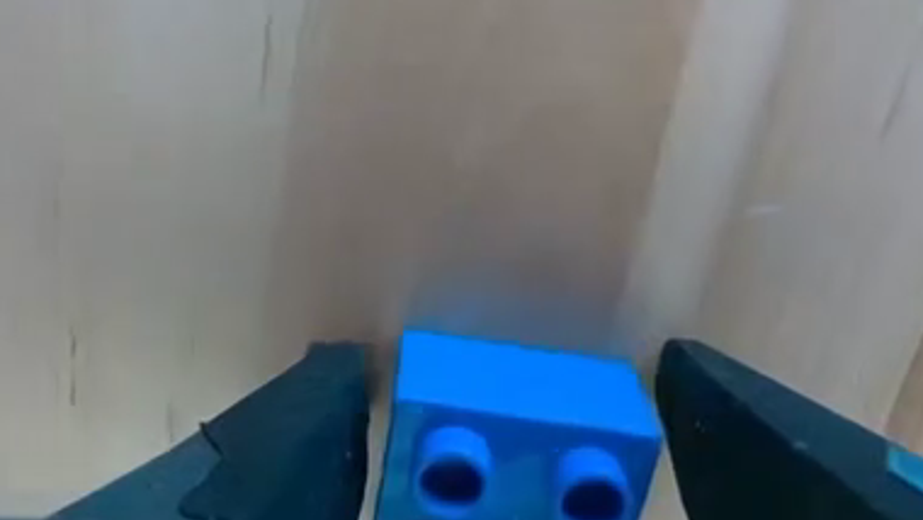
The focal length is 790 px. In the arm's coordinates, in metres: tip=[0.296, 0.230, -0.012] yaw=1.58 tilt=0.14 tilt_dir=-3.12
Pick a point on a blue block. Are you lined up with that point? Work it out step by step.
Blue block: pixel (511, 487)
Where the gripper would land: (521, 373)
Gap right in the picture ≈ -0.003 m
Gap up in the picture ≈ -0.003 m
Picture right, in the arm's axes = (cos(yaw), sin(yaw)) = (cos(1.58), sin(1.58)) = (-0.009, 1.000)
Picture up, in the arm's axes = (-sin(yaw), cos(yaw)) = (-1.000, -0.009)
Move = gap right * picture right + gap up * picture up = -0.003 * (-0.009, 1.000) + (-0.003) * (-1.000, -0.009) = (0.003, -0.003) m
New position = tip + move = (0.296, 0.230) + (0.003, -0.003) = (0.299, 0.227) m
Length of the move = sqrt(0.003^2 + (-0.003)^2) = 0.004 m
Lined up (within 0.02 m)? 0.004 < 0.02, so yes
